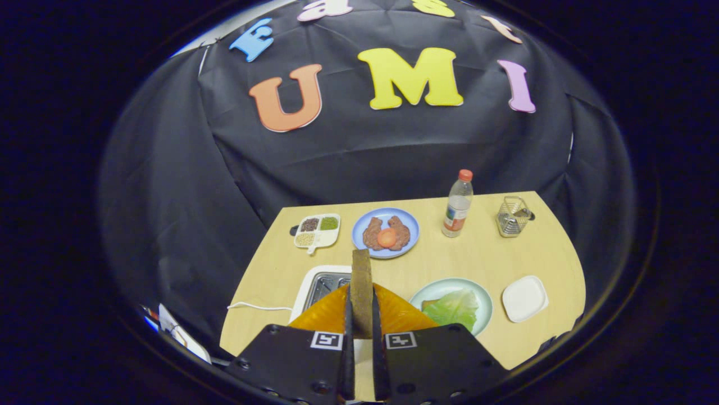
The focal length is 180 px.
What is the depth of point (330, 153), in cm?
68.3
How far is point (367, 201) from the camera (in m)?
0.820
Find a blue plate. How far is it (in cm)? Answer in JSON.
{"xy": [383, 212], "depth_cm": 61.7}
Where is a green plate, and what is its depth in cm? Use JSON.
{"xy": [440, 287], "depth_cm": 35.9}
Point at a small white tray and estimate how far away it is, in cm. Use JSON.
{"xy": [326, 237], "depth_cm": 56.5}
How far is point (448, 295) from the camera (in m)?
0.335
